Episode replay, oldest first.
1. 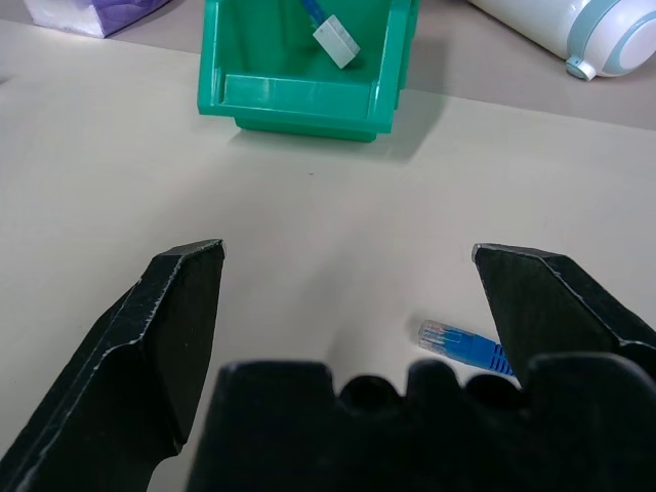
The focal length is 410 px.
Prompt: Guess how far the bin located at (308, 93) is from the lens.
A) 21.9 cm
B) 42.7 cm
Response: A

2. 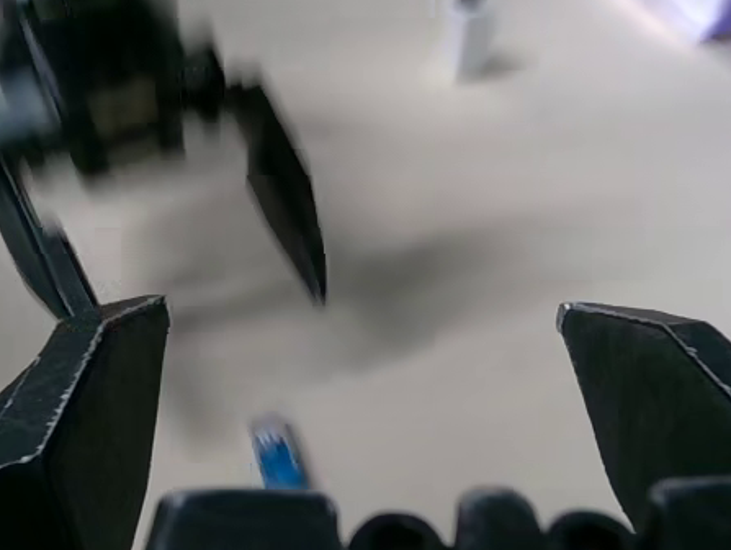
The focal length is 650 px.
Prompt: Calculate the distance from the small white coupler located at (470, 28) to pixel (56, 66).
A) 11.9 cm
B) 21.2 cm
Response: B

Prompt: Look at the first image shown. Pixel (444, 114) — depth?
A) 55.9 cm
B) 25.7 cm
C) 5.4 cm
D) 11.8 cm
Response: B

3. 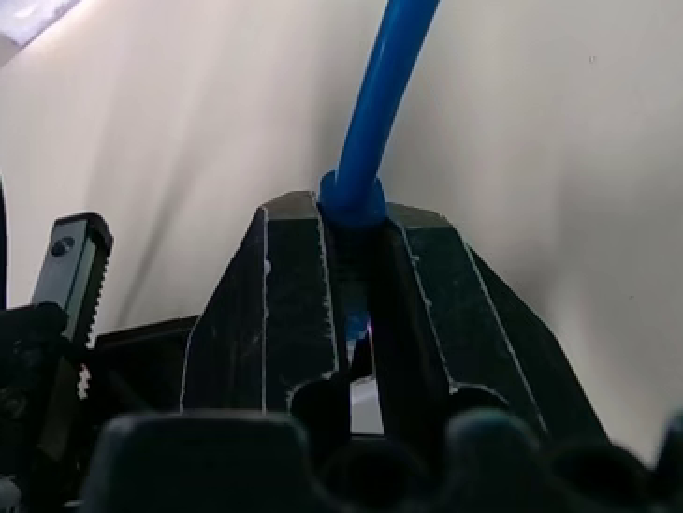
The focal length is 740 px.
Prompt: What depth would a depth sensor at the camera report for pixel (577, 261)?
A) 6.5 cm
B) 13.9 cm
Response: B

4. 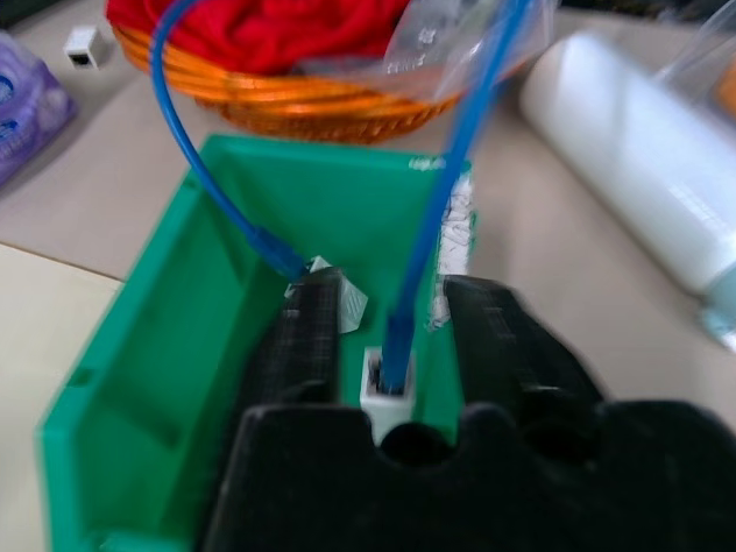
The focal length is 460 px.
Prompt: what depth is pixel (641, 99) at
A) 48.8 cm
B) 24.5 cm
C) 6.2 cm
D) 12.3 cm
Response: B

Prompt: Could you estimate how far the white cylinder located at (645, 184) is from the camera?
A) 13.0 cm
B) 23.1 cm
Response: B

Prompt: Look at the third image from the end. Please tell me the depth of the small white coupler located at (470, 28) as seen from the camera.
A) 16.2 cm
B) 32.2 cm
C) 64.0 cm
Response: B

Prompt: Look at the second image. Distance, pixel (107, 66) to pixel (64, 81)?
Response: 1.2 cm

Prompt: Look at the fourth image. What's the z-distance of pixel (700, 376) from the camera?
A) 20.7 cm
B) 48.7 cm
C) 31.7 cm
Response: A

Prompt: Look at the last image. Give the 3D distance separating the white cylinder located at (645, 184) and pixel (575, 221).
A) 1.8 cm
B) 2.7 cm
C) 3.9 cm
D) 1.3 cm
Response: C

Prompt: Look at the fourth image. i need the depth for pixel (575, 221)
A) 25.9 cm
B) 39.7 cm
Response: A

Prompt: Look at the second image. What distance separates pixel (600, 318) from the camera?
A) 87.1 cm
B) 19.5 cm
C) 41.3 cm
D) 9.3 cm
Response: D

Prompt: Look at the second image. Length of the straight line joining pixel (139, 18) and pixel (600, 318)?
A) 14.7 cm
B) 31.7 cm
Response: A

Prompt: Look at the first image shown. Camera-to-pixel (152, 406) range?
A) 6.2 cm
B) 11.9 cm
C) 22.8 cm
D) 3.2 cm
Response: A

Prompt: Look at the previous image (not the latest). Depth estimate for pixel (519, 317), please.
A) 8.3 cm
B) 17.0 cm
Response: A

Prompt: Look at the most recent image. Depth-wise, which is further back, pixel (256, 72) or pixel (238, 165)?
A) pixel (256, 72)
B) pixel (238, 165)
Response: A

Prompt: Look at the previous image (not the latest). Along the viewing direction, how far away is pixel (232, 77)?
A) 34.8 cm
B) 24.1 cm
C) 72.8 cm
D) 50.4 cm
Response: B

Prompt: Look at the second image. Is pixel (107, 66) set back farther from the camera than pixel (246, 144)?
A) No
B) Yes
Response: A

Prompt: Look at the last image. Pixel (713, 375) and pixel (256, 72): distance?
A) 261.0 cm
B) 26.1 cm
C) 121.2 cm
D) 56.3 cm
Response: B

